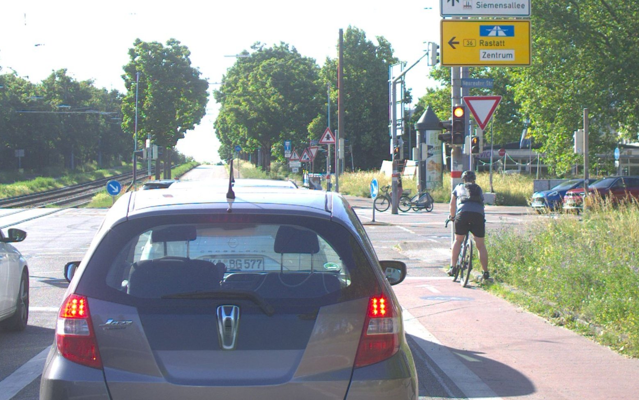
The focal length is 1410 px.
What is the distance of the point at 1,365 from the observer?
472 inches

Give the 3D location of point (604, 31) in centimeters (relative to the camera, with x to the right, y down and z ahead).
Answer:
(1502, -882, 7475)

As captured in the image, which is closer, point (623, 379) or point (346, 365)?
point (346, 365)

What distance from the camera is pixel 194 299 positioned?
24.6ft

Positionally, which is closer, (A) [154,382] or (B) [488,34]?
(A) [154,382]

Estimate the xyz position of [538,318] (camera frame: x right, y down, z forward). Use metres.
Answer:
(2.55, 1.37, 16.51)

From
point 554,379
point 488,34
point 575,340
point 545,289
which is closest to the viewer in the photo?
point 554,379

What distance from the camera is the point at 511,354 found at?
43.1 feet

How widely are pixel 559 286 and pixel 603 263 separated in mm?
656

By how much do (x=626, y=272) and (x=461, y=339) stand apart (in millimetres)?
2831

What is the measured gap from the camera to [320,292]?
7332 mm

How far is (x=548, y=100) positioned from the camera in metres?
79.3

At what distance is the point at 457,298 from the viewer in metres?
18.7

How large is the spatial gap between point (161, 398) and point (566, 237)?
717 inches

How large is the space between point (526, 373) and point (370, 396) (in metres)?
6.08

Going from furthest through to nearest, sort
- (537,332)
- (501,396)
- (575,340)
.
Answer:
(537,332)
(575,340)
(501,396)

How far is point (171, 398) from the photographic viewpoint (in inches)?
230

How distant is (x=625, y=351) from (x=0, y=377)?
584cm

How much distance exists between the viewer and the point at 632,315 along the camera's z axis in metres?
14.2

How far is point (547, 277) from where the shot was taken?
1788cm

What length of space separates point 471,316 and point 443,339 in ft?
7.50

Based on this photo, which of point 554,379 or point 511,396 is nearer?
point 511,396

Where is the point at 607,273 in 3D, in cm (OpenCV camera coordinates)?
(352, 89, 1728)
